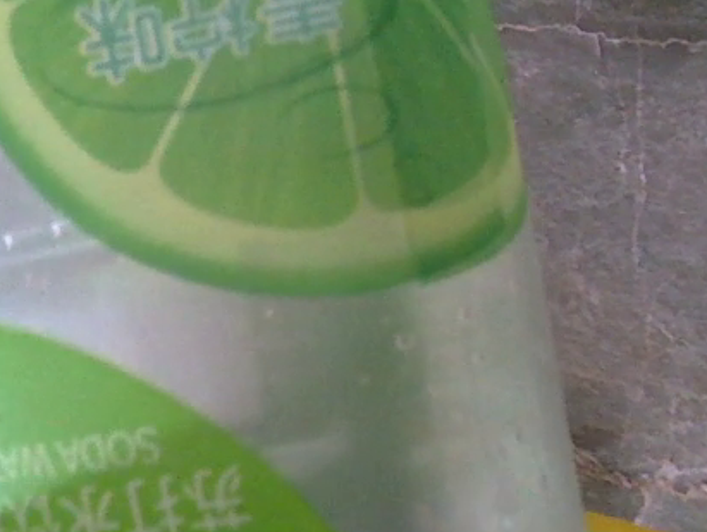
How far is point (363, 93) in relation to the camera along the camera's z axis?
0.05 meters

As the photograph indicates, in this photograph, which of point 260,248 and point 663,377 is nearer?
point 260,248

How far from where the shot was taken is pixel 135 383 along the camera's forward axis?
0.155 feet

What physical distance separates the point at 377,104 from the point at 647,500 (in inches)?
3.28

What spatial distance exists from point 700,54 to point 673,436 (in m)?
0.06

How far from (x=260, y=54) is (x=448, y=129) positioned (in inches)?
0.58

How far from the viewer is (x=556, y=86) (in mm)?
102

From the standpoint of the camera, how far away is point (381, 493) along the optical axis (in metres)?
0.05

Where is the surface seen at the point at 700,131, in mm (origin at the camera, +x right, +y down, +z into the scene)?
(51, -20, 101)

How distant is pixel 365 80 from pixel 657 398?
0.254 ft

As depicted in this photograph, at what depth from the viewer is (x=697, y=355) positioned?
101 mm

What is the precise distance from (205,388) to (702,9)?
0.09m

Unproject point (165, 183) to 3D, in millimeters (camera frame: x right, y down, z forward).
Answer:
(-13, -6, 47)

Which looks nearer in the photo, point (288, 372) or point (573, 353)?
point (288, 372)

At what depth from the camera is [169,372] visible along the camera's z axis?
47mm

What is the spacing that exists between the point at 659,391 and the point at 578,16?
5.7 centimetres

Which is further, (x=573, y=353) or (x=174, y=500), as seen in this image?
(x=573, y=353)

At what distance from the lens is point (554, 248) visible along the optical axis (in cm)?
10.2

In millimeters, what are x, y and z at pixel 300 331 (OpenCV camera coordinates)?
(-4, 5, 47)

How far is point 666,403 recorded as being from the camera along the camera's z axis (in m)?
0.10

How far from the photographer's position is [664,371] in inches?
4.00
